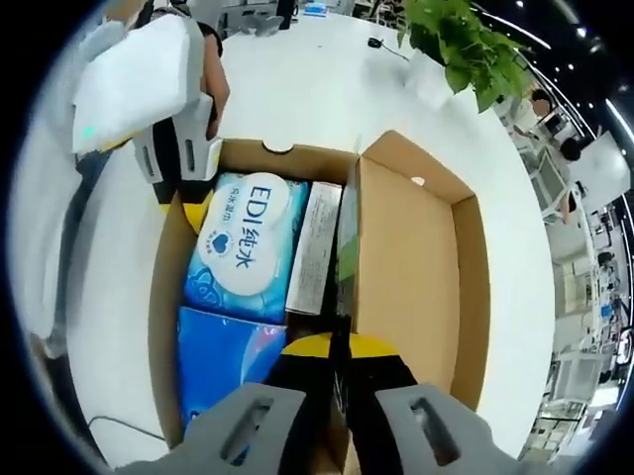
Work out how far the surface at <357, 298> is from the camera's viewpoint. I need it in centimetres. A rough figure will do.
Approx. 12 centimetres.
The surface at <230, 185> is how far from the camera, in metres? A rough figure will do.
Approx. 0.16 metres.
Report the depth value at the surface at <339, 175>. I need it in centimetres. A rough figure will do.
Approx. 18 centimetres.
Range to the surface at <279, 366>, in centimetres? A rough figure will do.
Approx. 7 centimetres.
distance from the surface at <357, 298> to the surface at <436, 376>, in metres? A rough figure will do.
Approx. 0.13 metres.
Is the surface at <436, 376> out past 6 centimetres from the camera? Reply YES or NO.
YES.
